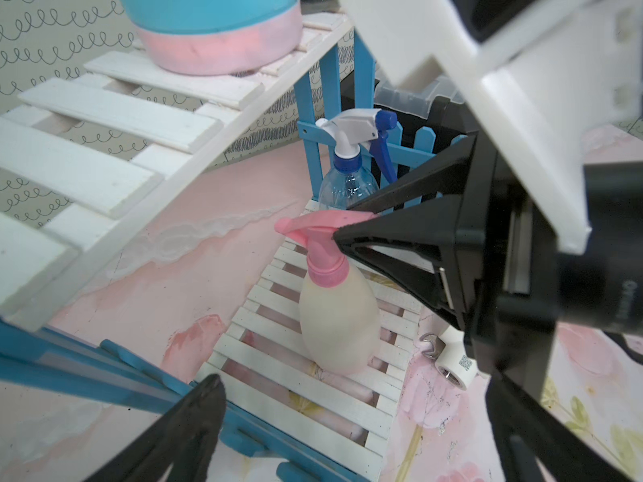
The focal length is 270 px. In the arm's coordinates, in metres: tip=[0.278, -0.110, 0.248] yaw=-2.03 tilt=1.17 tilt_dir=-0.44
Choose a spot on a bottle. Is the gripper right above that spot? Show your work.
Bottle: pixel (337, 302)
Where the gripper would land: (368, 445)
Error right in the picture ≈ -0.018 m
Error up in the picture ≈ 0.073 m
Picture right, in the arm's axes = (cos(yaw), sin(yaw)) = (cos(-2.03), sin(-2.03)) = (-0.443, -0.896)
Picture up, in the arm's axes = (-sin(yaw), cos(yaw)) = (0.896, -0.443)
Move = error right * picture right + error up * picture up = -0.018 * (-0.443, -0.896) + 0.073 * (0.896, -0.443) = (0.073, -0.016) m
Goal = tip + move = (0.278, -0.110) + (0.073, -0.016) = (0.351, -0.126) m
Length of the move = sqrt(0.073^2 + (-0.016)^2) = 0.075 m
Lined up (within 0.02 m)? 0.075 >= 0.02, so no
